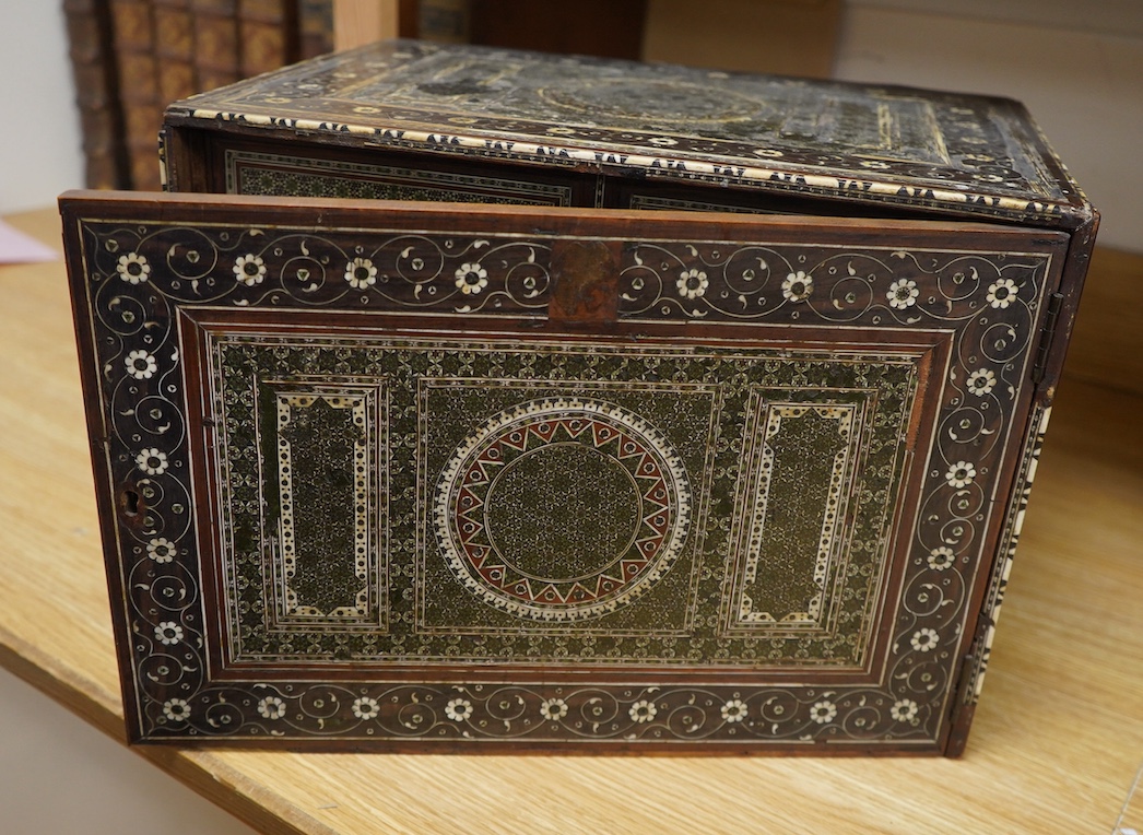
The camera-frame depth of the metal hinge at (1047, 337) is 73.2 centimeters.
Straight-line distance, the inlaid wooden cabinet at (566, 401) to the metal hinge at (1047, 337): 21.7 centimeters.
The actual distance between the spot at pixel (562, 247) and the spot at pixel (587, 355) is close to 5.1 centimeters.
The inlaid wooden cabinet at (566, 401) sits 73.9 centimeters from the camera.
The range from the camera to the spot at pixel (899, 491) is 76.3 centimeters.
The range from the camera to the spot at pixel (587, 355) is 73.2 centimeters.
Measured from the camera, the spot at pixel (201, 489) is 74.0 centimeters away.
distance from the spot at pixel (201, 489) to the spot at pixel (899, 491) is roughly 32.1 centimeters
